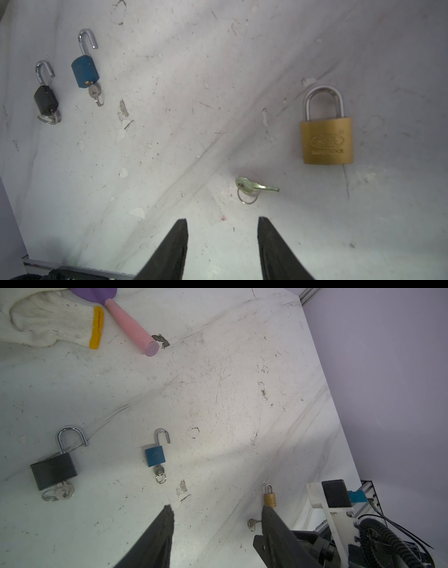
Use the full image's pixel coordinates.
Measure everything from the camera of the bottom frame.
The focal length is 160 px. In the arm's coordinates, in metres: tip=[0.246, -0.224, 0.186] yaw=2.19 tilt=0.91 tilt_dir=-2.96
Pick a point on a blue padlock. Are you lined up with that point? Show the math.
Blue padlock: at (155, 455)
Spot straight below the gripper: (163, 497)
Offset right in the image ≈ -0.021 m
Offset up in the image ≈ 0.055 m
Image right, in the arm's axes = (cos(yaw), sin(yaw)) = (cos(2.19), sin(2.19)) = (-0.580, 0.814)
Image up, in the arm's axes = (-sin(yaw), cos(yaw)) = (-0.814, -0.580)
Move = offset right × image right + offset up × image up = -0.021 × (-0.580, 0.814) + 0.055 × (-0.814, -0.580) = (-0.033, -0.049) m
Target = tip + move = (0.246, -0.224) + (-0.033, -0.049) = (0.213, -0.273) m
Distance to move = √((-0.033)² + (-0.049)²) = 0.059 m
Lined up (within 0.02 m)? 0.059 ≥ 0.02, so no
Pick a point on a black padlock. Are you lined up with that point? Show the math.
Black padlock: at (54, 469)
Spot straight below the gripper: (163, 497)
Offset right in the image ≈ -0.125 m
Offset up in the image ≈ 0.033 m
Image right, in the arm's axes = (cos(yaw), sin(yaw)) = (cos(2.19), sin(2.19)) = (-0.580, 0.814)
Image up, in the arm's axes = (-sin(yaw), cos(yaw)) = (-0.814, -0.580)
Move = offset right × image right + offset up × image up = -0.125 × (-0.580, 0.814) + 0.033 × (-0.814, -0.580) = (0.046, -0.121) m
Target = tip + move = (0.246, -0.224) + (0.046, -0.121) = (0.292, -0.345) m
Distance to move = √(0.046² + (-0.121)²) = 0.129 m
Lined up (within 0.02 m)? 0.129 ≥ 0.02, so no
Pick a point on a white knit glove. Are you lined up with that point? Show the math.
White knit glove: at (53, 319)
Spot straight below the gripper: (163, 497)
Offset right in the image ≈ -0.168 m
Offset up in the image ≈ 0.213 m
Image right, in the arm's axes = (cos(yaw), sin(yaw)) = (cos(2.19), sin(2.19)) = (-0.580, 0.814)
Image up, in the arm's axes = (-sin(yaw), cos(yaw)) = (-0.814, -0.580)
Move = offset right × image right + offset up × image up = -0.168 × (-0.580, 0.814) + 0.213 × (-0.814, -0.580) = (-0.076, -0.260) m
Target = tip + move = (0.246, -0.224) + (-0.076, -0.260) = (0.170, -0.484) m
Distance to move = √((-0.076)² + (-0.260)²) = 0.271 m
Lined up (within 0.02 m)? 0.271 ≥ 0.02, so no
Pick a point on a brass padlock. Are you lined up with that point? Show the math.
Brass padlock: at (269, 498)
Spot straight below the gripper: (163, 497)
Offset right in the image ≈ 0.203 m
Offset up in the image ≈ -0.010 m
Image right, in the arm's axes = (cos(yaw), sin(yaw)) = (cos(2.19), sin(2.19)) = (-0.580, 0.814)
Image up, in the arm's axes = (-sin(yaw), cos(yaw)) = (-0.814, -0.580)
Move = offset right × image right + offset up × image up = 0.203 × (-0.580, 0.814) + (-0.010) × (-0.814, -0.580) = (-0.110, 0.171) m
Target = tip + move = (0.246, -0.224) + (-0.110, 0.171) = (0.136, -0.053) m
Distance to move = √((-0.110)² + 0.171²) = 0.203 m
Lined up (within 0.02 m)? 0.203 ≥ 0.02, so no
